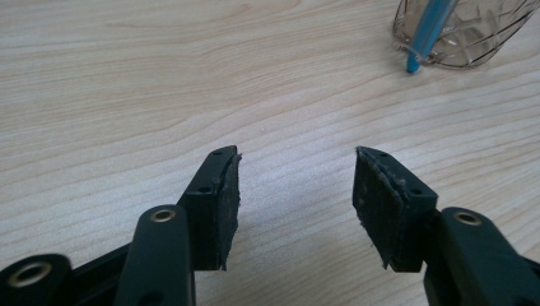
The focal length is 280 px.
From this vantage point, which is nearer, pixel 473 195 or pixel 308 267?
pixel 308 267

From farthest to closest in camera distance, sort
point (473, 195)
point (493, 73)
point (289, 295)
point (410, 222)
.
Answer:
point (493, 73), point (473, 195), point (289, 295), point (410, 222)

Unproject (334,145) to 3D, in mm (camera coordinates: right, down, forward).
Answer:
(33, -4, 144)

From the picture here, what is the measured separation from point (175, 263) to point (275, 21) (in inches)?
7.39

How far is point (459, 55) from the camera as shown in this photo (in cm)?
17.5

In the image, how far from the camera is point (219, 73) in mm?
166

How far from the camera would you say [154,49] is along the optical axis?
0.174 m

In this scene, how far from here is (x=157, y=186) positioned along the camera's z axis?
125 millimetres

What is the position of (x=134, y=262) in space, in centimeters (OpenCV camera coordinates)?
(-2.6, 2.1, 5.4)

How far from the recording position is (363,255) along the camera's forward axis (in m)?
0.115

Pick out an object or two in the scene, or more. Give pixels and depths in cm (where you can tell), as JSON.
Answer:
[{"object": "toothbrush", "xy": [426, 36], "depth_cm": 15.2}, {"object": "glass", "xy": [471, 36]}]

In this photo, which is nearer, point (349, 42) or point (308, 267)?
point (308, 267)

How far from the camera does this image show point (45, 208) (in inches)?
4.56

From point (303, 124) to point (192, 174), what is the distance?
0.063 meters

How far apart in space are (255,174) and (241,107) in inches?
1.66

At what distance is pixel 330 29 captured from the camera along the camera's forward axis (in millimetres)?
198

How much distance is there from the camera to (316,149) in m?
0.141

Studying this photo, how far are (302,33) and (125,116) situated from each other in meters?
0.127
